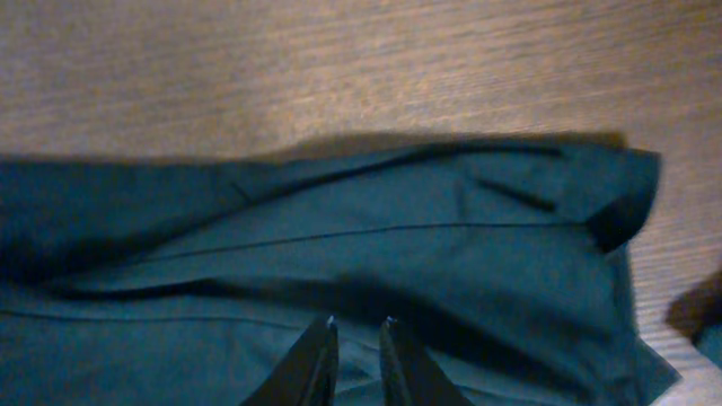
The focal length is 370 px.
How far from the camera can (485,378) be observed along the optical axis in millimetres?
184

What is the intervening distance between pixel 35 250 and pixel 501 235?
225 mm

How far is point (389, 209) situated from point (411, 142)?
33 millimetres

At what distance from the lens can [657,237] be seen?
182 millimetres

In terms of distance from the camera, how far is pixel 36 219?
172 millimetres

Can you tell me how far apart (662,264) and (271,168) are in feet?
0.660

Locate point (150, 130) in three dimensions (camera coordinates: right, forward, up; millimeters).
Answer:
(-97, 170, 33)

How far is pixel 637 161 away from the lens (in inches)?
6.93

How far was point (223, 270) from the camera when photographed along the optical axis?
0.576 ft

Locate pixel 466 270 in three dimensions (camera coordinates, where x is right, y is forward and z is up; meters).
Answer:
(0.053, 0.179, -0.034)

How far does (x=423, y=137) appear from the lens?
174 millimetres

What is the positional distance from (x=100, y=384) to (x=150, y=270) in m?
0.066

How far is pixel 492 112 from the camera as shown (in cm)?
17.5

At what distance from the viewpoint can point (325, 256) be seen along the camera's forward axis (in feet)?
0.581
